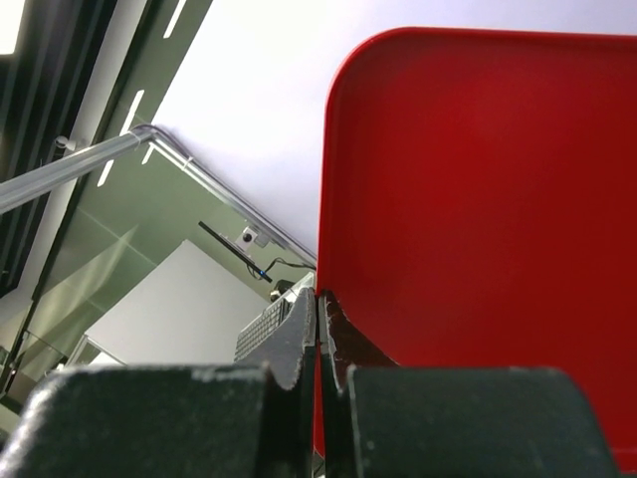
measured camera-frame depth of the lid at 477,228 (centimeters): 16
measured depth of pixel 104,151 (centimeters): 81
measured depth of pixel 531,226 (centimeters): 16
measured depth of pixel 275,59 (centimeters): 76
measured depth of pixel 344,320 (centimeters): 11
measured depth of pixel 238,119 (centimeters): 84
